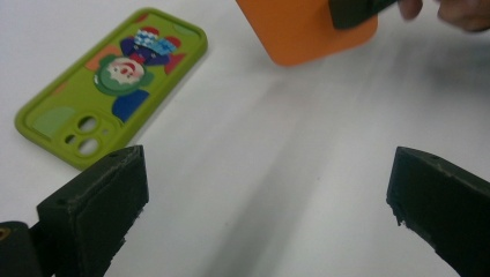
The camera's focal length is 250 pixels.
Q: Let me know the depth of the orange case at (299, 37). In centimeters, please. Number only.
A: 16.8
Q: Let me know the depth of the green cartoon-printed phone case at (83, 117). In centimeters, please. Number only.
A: 17.8
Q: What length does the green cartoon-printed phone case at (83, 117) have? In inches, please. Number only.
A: 5.9
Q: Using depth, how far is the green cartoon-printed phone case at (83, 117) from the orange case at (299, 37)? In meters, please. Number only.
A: 0.161
